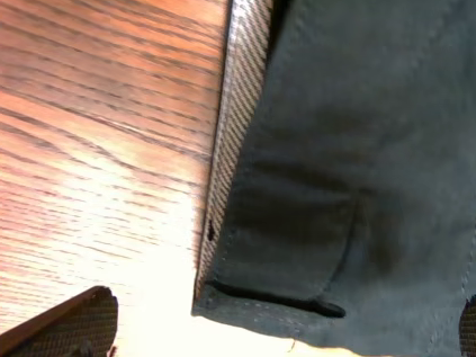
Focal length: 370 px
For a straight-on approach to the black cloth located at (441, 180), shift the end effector 0.067m to the right and 0.000m up.
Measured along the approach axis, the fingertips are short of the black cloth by 0.073m.
